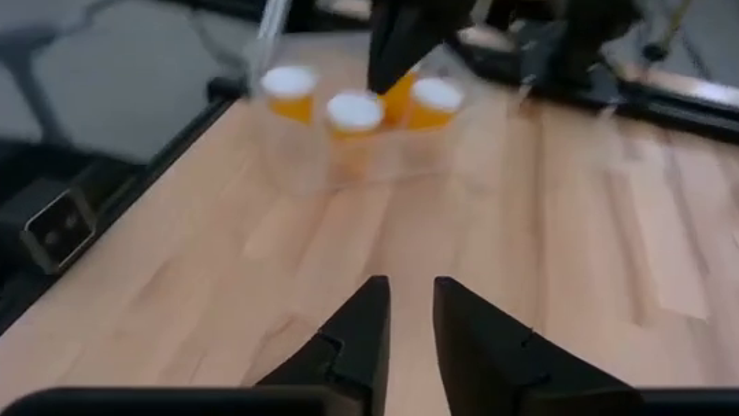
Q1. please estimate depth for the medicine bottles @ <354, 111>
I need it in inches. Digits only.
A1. 14

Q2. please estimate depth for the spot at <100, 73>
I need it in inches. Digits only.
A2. 19

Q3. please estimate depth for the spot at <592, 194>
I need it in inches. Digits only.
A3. 17

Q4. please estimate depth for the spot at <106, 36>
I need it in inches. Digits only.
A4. 22

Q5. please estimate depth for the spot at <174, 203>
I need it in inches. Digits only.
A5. 14

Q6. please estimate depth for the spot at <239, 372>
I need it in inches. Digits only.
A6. 10

